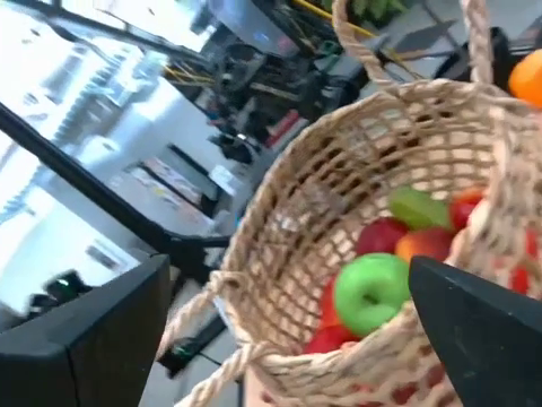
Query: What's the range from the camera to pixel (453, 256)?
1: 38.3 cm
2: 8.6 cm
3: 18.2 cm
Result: 3
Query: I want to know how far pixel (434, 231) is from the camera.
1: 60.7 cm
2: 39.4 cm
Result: 2
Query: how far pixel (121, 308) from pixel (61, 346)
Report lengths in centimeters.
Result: 1.7 cm
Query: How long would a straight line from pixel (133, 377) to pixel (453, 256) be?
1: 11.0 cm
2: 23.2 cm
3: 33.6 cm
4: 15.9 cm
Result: 4
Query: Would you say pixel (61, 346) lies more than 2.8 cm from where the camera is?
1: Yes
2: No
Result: 1
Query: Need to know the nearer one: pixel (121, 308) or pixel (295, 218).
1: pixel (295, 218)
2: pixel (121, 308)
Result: 2
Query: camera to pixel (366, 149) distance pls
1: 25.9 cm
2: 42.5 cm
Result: 2
